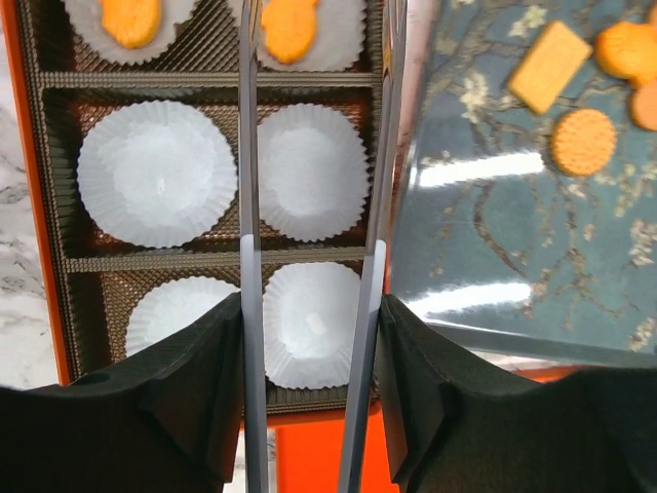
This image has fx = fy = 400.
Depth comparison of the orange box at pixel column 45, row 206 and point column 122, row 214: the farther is point column 122, row 214.
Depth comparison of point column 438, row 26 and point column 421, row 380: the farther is point column 438, row 26.
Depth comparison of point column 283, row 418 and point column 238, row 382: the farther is point column 283, row 418.
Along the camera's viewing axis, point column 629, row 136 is 30 centimetres out.
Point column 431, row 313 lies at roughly 31 centimetres from the camera.
